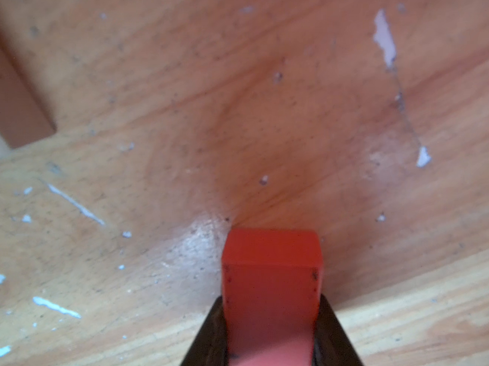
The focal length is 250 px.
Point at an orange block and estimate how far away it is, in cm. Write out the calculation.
Location: (273, 263)
Opposite edges: (224, 312), (317, 312)
Apparent span = 317 - 224 = 93 px
Actual span ≈ 2.9 cm
Distance from the camera = focal length * actual span / apparent span = 250 * 2.9 / 93 = 7.8 cm
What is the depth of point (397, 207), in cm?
8.1
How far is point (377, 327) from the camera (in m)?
0.10
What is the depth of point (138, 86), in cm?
7.1
